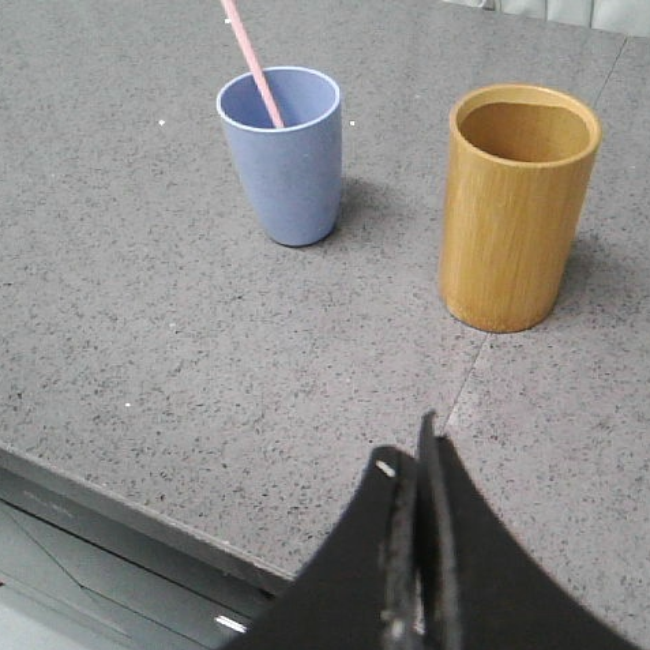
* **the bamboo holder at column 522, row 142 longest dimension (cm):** 14.7
